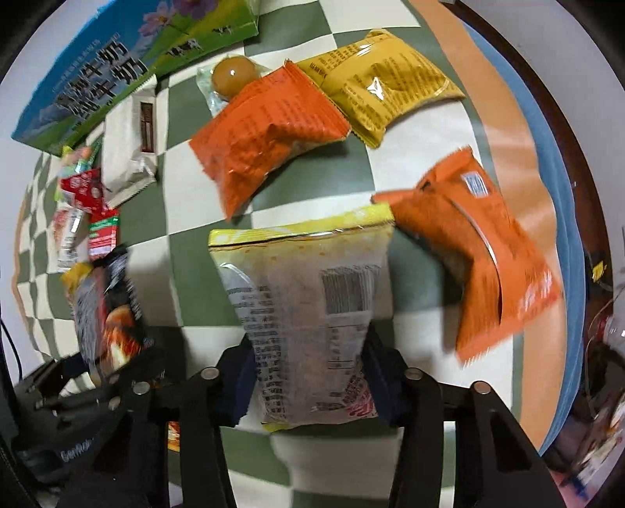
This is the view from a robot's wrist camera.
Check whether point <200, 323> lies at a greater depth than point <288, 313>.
yes
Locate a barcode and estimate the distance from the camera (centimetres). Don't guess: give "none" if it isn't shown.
<349, 290>, 8.8 cm
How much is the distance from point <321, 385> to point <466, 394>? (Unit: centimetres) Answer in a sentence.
I get 6.7 cm.
